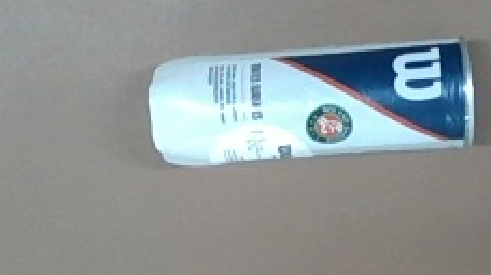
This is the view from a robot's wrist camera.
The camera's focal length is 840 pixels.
the can tip-to-tip length - 8.2 inches
required jaw opening for the can - 2.7 inches
